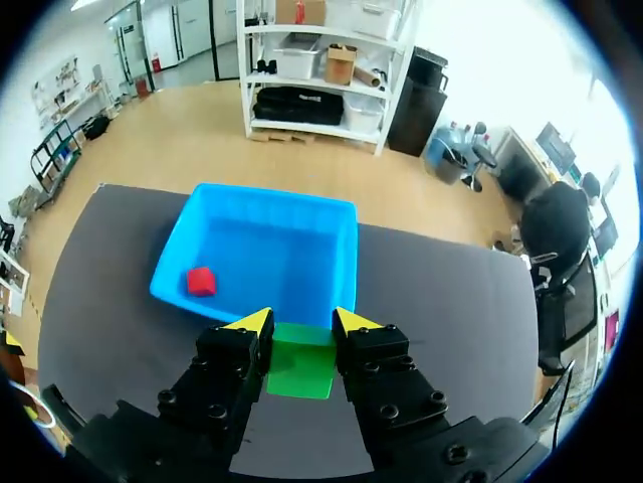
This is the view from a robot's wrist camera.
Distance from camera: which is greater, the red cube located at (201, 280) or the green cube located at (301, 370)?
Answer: red cube
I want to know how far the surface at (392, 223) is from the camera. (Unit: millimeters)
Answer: 1263
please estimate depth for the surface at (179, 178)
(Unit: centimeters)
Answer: 135
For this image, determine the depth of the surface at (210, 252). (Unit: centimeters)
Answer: 29
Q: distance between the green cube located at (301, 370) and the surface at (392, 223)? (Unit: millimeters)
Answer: 1289
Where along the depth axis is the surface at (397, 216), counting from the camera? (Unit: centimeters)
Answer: 129
